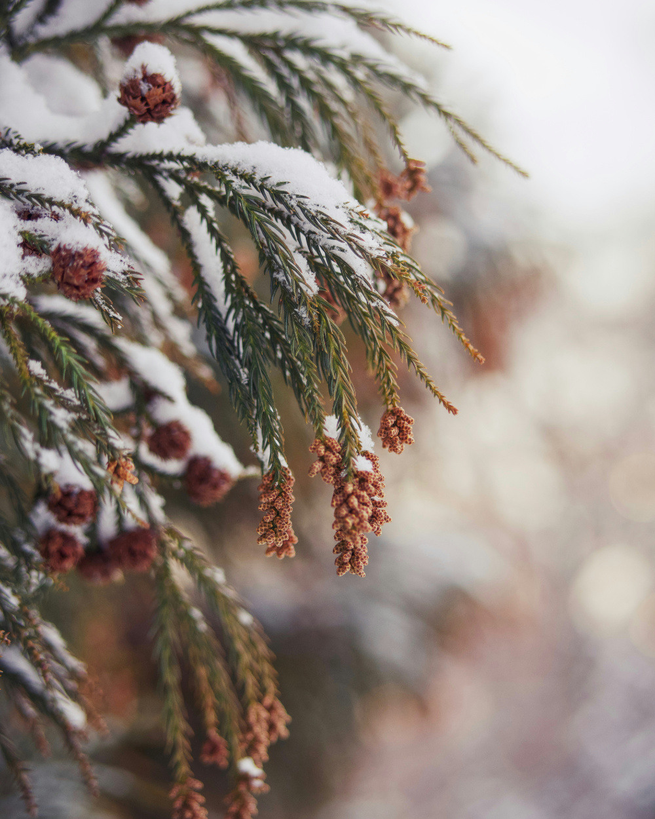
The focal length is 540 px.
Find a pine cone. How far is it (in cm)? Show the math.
Position in the image: (277, 516)
Endpoints: (272, 472), (278, 557)
Span in pixels = √((278 - 272)² + (557 - 472)²) = 85 px
Real span ≈ 2.5 cm
Distance from the camera = focal length · real span / span in pixels = 540 · 2.5 / 85 = 15.9 cm
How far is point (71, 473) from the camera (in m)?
0.241
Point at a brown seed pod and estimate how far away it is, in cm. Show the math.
Position in the image: (148, 97)
Endpoints: (120, 88), (177, 105)
Span in pixels = √((177 - 120)² + (105 - 88)²) = 59 px
Real span ≈ 2.1 cm
Distance from the camera = focal length · real span / span in pixels = 540 · 2.1 / 59 = 19.2 cm
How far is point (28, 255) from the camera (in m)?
0.167
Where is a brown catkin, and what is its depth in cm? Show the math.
Position in the image: (357, 516)
Endpoints: (344, 573), (369, 452)
Span in pixels = √((369 - 344)² + (573 - 452)²) = 124 px
Real span ≈ 3.4 cm
Distance from the camera = focal length · real span / span in pixels = 540 · 3.4 / 124 = 14.8 cm
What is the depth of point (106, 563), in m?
0.264
